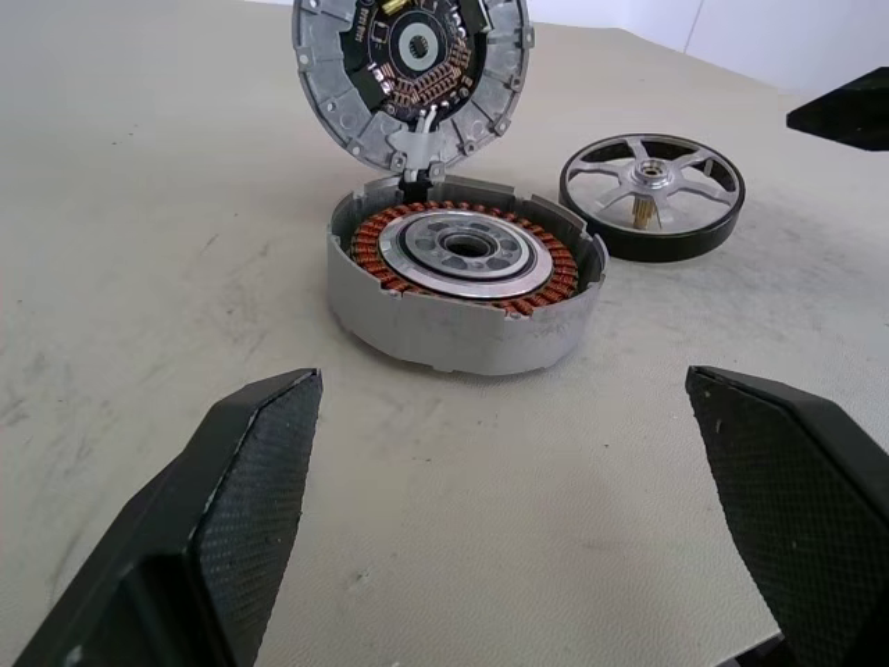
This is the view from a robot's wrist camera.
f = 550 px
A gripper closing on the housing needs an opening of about 3.4 inches.
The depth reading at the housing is 6.7 inches.
